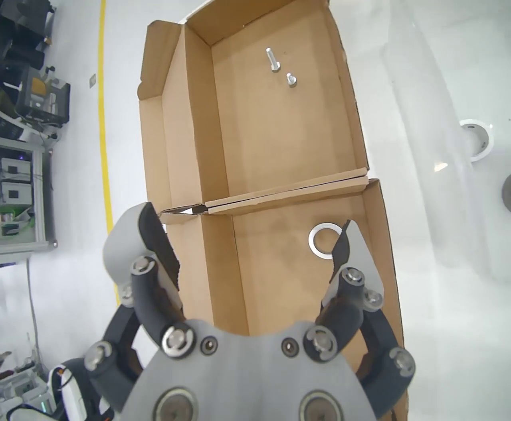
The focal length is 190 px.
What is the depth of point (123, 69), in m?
1.582
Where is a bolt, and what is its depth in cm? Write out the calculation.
Position in the image: (276, 66)
Edge pixels: (270, 48), (277, 71)
Span in the image = √((277 - 270)² + (71 - 48)²) = 24 px
Actual span ≈ 3.5 cm
Distance = focal length · actual span / span in the image = 190 · 3.5 / 24 = 27.7 cm
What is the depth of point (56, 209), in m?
2.085
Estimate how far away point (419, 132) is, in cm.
22.0
